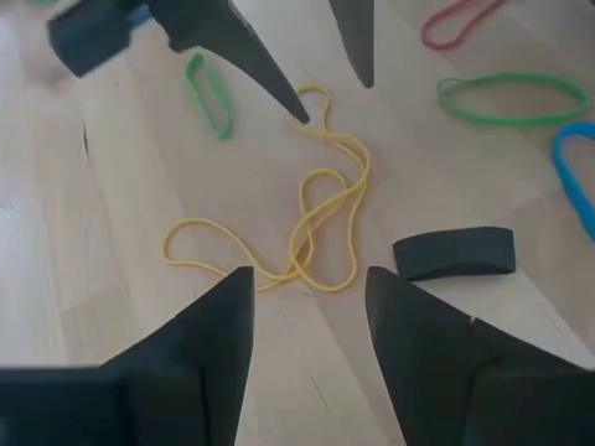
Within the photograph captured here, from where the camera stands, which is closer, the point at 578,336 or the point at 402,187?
the point at 578,336

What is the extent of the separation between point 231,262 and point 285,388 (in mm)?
73

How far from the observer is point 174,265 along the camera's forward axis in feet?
0.769

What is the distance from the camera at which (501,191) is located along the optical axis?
0.211 m

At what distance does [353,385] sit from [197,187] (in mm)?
147

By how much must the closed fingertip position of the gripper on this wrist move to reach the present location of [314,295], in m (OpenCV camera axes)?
(0.003, 0.019, 0.100)

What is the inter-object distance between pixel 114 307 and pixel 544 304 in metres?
0.222

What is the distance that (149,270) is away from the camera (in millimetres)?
236

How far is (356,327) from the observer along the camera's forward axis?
19.9 cm

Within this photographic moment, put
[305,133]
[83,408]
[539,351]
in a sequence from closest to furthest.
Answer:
[83,408] → [539,351] → [305,133]

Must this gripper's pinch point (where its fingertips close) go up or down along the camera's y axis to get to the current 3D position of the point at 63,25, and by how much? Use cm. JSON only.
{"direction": "up", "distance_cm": 9.2}

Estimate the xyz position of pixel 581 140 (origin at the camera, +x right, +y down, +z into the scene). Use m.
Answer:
(0.145, -0.042, 0.213)

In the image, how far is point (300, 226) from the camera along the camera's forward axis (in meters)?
0.227

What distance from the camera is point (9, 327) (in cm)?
24.1

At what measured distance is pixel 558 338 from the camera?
17.9cm

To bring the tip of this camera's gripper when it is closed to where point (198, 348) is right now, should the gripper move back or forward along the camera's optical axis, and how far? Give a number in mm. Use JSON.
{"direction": "back", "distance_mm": 47}

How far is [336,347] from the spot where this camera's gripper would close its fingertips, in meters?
0.097

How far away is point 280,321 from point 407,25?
0.208 metres

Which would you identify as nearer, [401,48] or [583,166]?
[583,166]

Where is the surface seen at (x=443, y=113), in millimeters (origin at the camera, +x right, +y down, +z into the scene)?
(84, -63, 237)

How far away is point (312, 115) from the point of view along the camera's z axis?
0.844 feet

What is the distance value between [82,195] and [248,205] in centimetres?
12.4

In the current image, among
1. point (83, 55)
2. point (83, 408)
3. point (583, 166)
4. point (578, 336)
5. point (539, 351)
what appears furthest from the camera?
point (583, 166)

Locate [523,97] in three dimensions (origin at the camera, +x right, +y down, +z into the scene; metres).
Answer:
(0.125, -0.070, 0.230)

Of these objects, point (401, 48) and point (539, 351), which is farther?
point (401, 48)

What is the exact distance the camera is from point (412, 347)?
0.084 metres

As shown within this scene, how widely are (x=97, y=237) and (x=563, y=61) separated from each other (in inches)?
11.71
